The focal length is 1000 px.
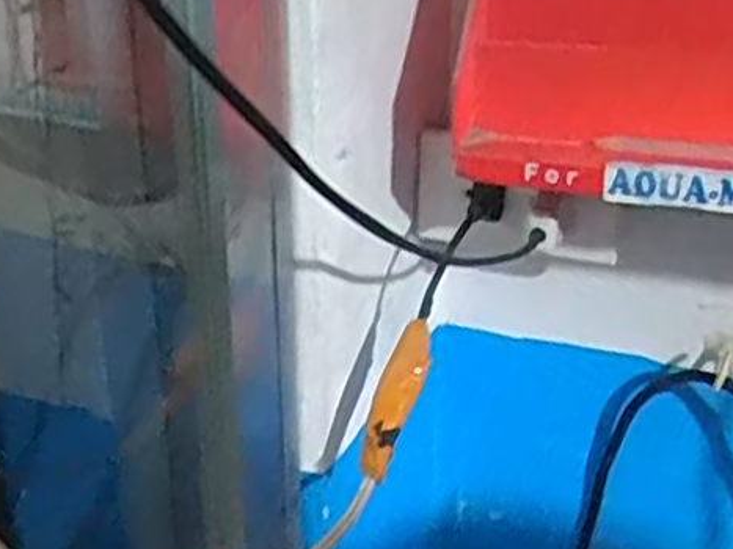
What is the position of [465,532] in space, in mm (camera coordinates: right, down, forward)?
(75, 195, 767)

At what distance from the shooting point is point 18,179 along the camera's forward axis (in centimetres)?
52.8

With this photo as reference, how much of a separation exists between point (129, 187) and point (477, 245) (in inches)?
8.38

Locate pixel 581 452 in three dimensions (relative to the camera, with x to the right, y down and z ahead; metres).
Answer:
(0.150, 0.125, 0.711)

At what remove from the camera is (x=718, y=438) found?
654mm

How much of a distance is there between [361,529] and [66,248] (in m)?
0.351

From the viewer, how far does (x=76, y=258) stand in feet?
1.731

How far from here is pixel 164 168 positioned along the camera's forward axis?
1.516ft

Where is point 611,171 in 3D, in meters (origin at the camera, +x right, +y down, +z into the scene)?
(0.114, -0.048, 0.472)

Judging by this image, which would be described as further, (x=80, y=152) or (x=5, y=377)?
(x=5, y=377)

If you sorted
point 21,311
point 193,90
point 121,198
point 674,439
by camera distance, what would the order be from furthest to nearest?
point 674,439
point 21,311
point 121,198
point 193,90

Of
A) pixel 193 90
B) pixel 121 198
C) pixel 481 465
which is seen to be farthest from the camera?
pixel 481 465

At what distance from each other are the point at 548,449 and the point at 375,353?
0.198 m

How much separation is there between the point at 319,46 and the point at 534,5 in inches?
5.10

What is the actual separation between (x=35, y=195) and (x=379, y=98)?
7.46 inches

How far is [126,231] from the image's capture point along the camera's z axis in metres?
0.499

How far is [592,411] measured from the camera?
691 mm

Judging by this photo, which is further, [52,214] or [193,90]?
[52,214]

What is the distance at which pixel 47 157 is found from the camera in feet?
1.672

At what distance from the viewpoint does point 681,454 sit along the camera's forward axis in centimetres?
67.5

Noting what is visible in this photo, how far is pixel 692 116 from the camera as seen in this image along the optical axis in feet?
1.940

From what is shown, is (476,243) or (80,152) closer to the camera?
(80,152)

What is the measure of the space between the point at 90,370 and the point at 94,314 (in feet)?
0.130
